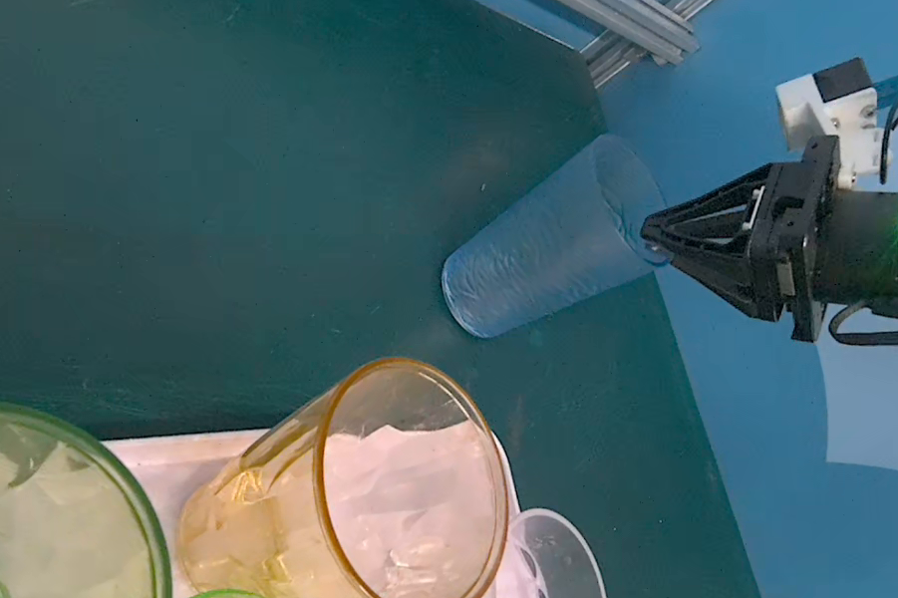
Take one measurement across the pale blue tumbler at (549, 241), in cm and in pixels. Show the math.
Real span: about 7.0 cm
Opposite edges: (519, 200), (589, 296)
Span in pixels = sqrt((589 - 519)^2 + (296 - 200)^2) = 119 px
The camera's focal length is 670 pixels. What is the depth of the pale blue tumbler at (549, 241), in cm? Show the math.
Depth = focal length * real span / span in pixels = 670 * 7.0 / 119 = 39.4 cm
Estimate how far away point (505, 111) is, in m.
0.589
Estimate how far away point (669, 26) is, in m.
0.653
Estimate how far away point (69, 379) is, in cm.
29.1
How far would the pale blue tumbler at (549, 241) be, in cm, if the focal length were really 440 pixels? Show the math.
Depth = focal length * real span / span in pixels = 440 * 7.0 / 119 = 25.9 cm
